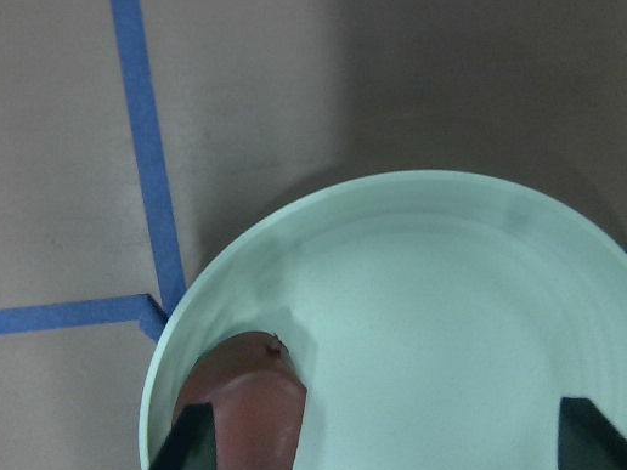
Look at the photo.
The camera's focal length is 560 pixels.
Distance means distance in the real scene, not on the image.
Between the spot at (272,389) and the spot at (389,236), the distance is sixty-nine millimetres.
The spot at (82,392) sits two hundred twenty-five millimetres from the camera.
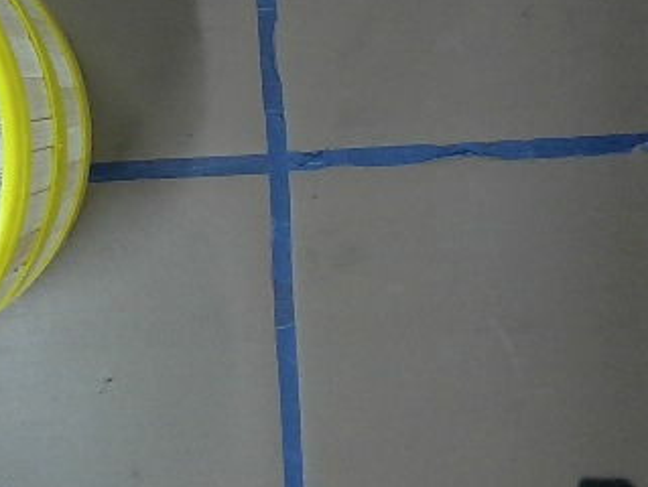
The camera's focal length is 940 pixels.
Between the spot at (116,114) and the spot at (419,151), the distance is one hundred fifty-three millimetres.
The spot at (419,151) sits four hundred seventy-four millimetres from the camera.
